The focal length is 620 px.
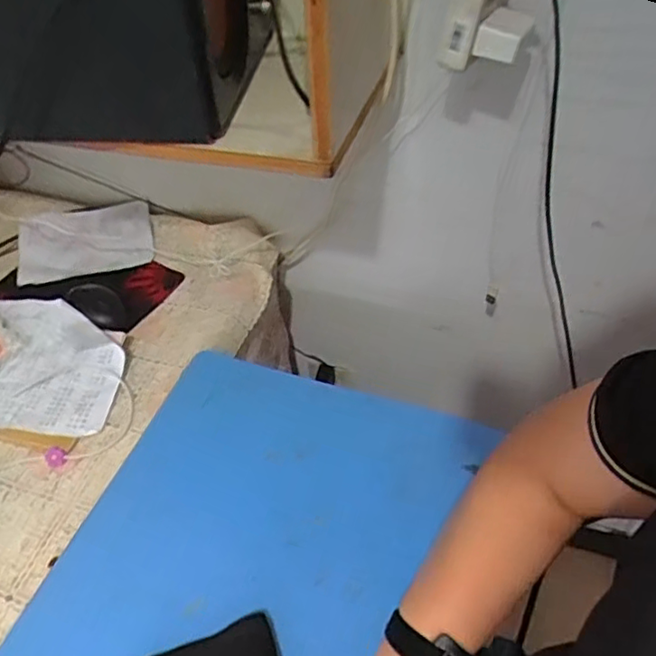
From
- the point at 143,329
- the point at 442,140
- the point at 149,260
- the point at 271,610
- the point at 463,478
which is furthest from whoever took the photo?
the point at 149,260

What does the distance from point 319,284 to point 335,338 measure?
14.1 cm

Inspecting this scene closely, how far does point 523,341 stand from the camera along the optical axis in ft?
3.22

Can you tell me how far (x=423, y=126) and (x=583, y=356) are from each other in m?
0.45

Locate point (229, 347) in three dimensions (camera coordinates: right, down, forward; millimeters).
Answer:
(-140, 28, 865)

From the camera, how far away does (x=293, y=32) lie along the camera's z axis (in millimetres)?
729

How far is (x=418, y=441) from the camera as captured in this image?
0.68 metres

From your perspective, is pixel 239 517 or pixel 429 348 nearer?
pixel 239 517

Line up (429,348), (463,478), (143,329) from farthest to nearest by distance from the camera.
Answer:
(429,348), (143,329), (463,478)

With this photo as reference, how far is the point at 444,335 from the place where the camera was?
1052 mm

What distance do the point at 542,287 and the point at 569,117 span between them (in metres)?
0.27

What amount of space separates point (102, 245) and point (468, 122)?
1.961ft

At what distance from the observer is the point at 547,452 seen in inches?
15.12

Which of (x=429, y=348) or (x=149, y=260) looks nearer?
(x=149, y=260)

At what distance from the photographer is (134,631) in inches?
22.46

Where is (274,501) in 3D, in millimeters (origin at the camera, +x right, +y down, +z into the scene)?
(-56, 181, 640)

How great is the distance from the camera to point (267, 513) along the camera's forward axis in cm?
63.2

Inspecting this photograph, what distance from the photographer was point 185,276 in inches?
37.19

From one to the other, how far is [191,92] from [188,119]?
0.03m

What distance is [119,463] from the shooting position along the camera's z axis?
72.1 cm

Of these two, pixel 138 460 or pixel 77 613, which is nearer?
pixel 77 613

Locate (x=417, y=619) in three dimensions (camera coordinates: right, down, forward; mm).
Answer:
(60, 198, 423)

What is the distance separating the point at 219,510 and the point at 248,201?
19.00 inches
